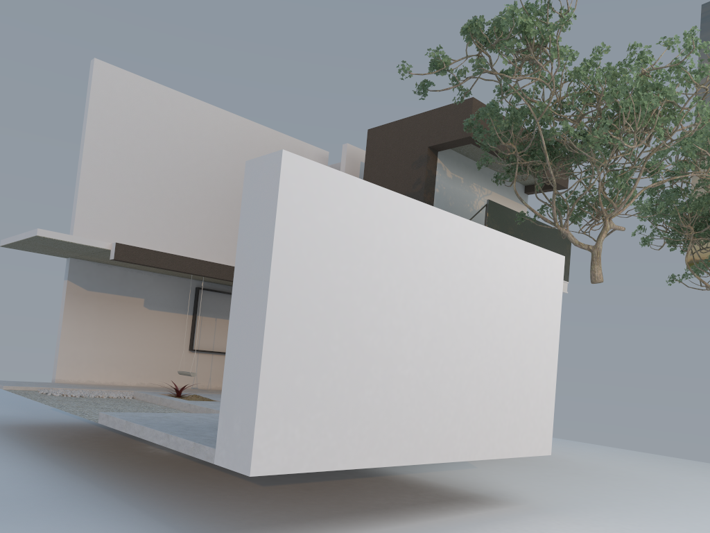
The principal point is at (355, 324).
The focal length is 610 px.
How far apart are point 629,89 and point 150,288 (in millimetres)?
8780

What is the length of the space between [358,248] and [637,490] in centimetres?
667

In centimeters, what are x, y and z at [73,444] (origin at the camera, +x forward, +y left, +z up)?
(865, 397, -169)

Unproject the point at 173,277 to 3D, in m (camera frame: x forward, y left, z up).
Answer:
(12.04, 3.57, 0.93)

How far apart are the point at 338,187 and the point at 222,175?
858 centimetres

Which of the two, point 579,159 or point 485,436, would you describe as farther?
point 579,159

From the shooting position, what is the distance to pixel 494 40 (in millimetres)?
7714

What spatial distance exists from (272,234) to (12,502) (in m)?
3.45

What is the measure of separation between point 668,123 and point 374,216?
5.63 meters

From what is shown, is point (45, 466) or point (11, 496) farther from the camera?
point (45, 466)

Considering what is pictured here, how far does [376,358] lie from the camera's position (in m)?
5.15

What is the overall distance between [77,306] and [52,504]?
606 centimetres

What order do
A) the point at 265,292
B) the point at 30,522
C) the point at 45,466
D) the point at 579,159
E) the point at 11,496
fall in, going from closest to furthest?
the point at 265,292, the point at 30,522, the point at 11,496, the point at 45,466, the point at 579,159

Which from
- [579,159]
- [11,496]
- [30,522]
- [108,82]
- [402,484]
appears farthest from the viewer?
[108,82]

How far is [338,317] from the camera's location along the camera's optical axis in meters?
4.86

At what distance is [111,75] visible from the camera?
36.6 feet

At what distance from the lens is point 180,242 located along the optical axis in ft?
39.8

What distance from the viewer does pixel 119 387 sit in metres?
10.8

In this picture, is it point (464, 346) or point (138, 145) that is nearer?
point (464, 346)

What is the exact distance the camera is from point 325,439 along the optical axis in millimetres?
4782

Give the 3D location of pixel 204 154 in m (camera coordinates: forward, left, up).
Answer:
(12.45, 3.07, 3.45)

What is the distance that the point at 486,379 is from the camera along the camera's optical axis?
6.25m

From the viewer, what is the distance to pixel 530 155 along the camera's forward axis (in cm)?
967
